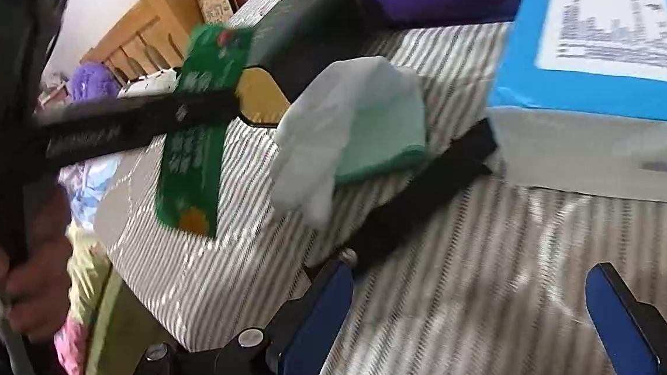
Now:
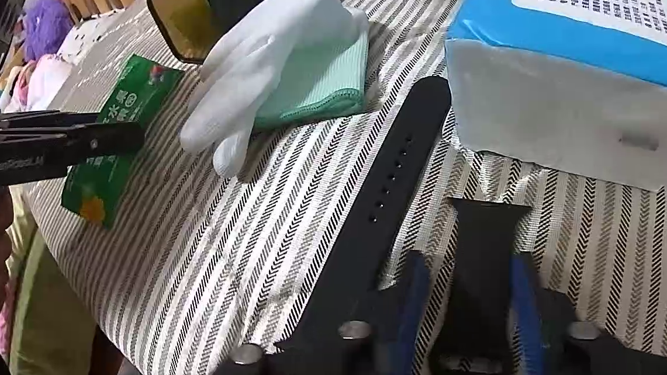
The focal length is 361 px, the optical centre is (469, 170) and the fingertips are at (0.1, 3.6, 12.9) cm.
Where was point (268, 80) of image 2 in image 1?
[341, 145]
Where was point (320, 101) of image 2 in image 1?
[390, 158]
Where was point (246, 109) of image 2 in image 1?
[326, 172]
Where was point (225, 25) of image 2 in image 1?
[290, 94]
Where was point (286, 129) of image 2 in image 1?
[363, 182]
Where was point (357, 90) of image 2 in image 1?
[421, 146]
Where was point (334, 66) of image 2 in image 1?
[397, 125]
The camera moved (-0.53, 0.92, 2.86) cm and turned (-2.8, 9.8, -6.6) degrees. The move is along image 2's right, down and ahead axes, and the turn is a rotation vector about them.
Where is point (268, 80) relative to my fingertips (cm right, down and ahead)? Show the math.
Same point in image 1: (341, 145)
Lens distortion: too large to triangulate
Depth ≈ 14.4 cm
Right of the camera ≈ -9.3 cm
Down from the camera ≈ -4.2 cm
Offset = (right, down, depth) − fingertips = (-9.3, -4.2, 14.4) − (0.1, 3.6, 12.9) = (-9.4, -7.8, 1.5) cm
Between the fingers? no
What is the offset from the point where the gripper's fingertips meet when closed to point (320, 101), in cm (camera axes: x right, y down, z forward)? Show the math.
Same point in image 1: (390, 158)
Lens distortion: too large to triangulate
Depth ≈ 15.2 cm
Right of the camera ≈ -6.8 cm
Down from the camera ≈ -3.1 cm
Offset = (right, down, depth) − fingertips = (-6.8, -3.1, 15.2) − (0.1, 3.6, 12.9) = (-6.9, -6.7, 2.3) cm
Between the fingers? no
